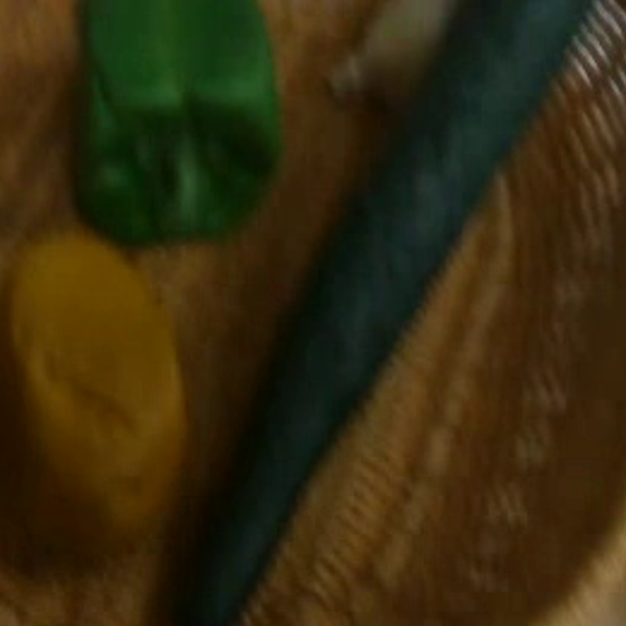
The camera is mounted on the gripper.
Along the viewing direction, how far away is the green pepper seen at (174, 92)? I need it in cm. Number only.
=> 44.2
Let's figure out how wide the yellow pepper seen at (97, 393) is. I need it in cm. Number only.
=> 4.4
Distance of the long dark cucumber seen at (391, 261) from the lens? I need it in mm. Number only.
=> 418
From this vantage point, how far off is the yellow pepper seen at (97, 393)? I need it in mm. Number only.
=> 394
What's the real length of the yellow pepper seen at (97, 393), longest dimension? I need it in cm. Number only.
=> 9.4
